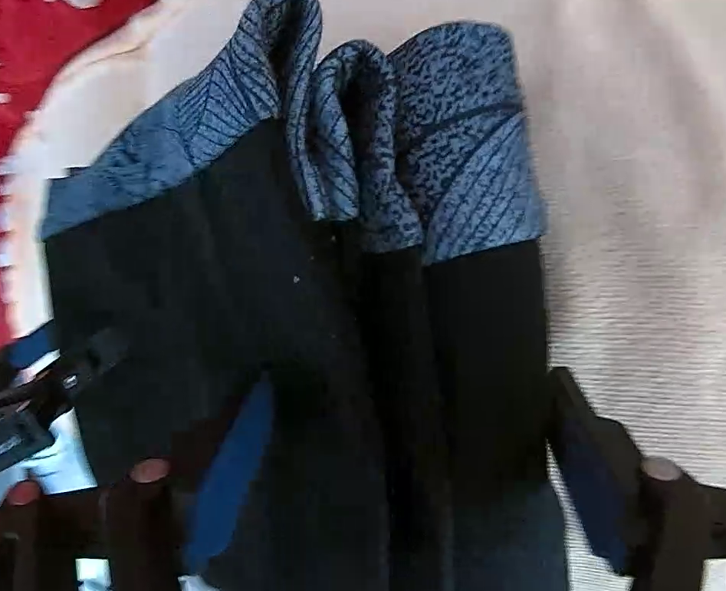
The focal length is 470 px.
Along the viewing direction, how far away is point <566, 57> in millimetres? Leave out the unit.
128
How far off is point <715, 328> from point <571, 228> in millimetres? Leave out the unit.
55
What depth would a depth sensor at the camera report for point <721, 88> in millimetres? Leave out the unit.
97
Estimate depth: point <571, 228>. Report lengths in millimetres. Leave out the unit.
134
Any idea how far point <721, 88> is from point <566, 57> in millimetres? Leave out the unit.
52
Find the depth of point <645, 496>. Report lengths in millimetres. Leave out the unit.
62
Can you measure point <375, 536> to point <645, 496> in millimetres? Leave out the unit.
67
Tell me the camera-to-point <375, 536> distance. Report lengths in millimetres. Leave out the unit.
106
